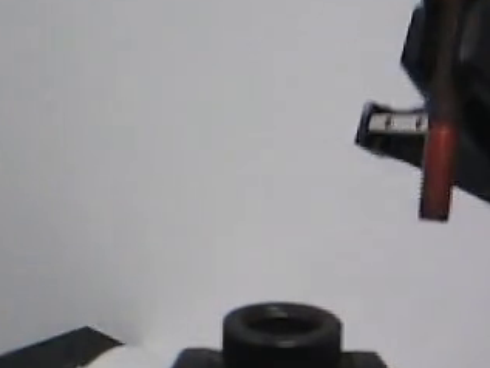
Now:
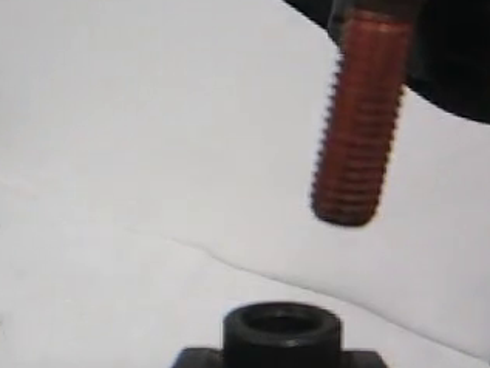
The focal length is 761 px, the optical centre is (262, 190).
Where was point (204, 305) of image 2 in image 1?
out of view
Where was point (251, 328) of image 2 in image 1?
on the gripper
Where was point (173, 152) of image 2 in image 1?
hidden
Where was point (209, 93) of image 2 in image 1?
[357, 289]
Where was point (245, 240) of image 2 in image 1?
out of view
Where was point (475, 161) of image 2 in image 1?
out of view
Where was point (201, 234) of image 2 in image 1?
out of view
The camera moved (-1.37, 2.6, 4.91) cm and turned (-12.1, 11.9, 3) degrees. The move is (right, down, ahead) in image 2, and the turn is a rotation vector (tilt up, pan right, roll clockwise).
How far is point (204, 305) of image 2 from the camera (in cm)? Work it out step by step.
In image 1: out of view, so can't triangulate
Depth by eye ≈ 69.6 cm
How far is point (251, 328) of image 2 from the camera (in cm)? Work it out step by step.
In image 1: it moves with the camera, so can't triangulate
Depth by eye ≈ 10.9 cm
